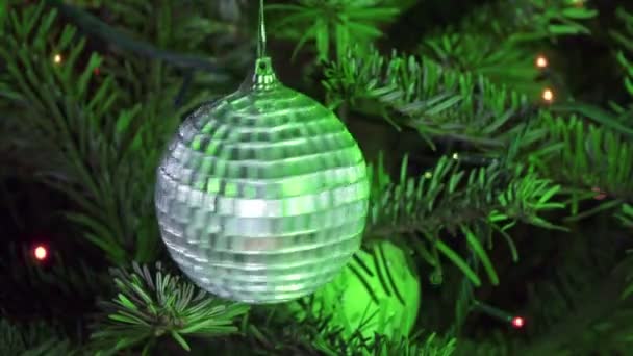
Which is the far one, the surface at (602, 267) or the surface at (212, 268)?
the surface at (602, 267)
How far would I have to move to get from the green glass ornament at (371, 295) to the surface at (212, 268) in a straight line? No need to be exact.
about 7 cm
Looking at this photo, what's the depth of the green glass ornament at (371, 295)? No need to be exact.
about 40 cm
What's the depth of the surface at (343, 223) in this frame? No need to be exact.
about 35 cm
